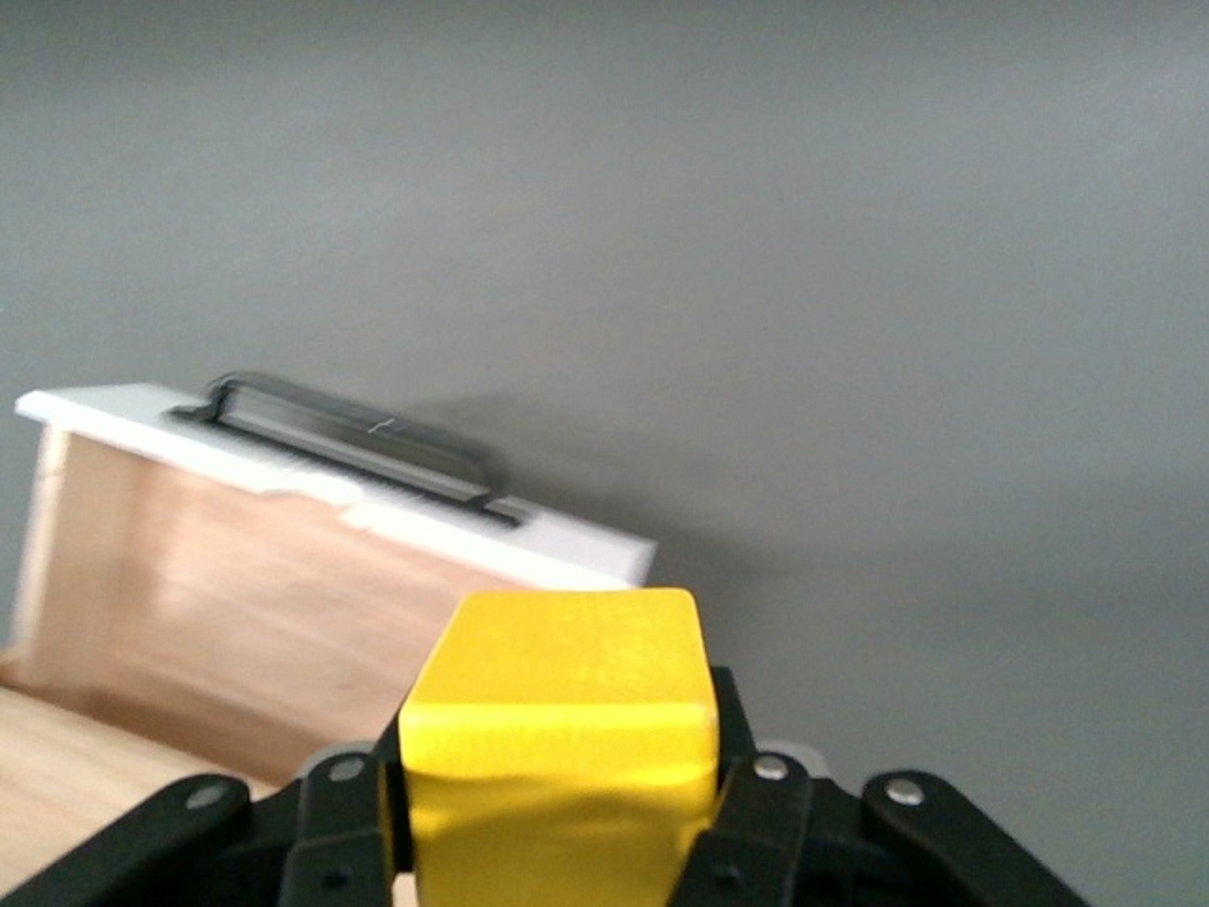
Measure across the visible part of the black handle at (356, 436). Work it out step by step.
Actual size ~ 19.5 cm
Endpoints: (208, 391), (506, 482)
Size in pixels = sqrt((506 - 208)**2 + (482 - 391)**2) = 312 px
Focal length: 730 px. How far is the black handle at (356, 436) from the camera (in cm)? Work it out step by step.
Depth = focal length * actual size / size in pixels = 730 * 19.5 / 312 = 45.6 cm
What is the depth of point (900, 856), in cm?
10.0
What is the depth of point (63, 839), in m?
0.381
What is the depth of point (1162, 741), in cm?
49.1
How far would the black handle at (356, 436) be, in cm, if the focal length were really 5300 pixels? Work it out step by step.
Depth = focal length * actual size / size in pixels = 5300 * 19.5 / 312 = 331.2 cm
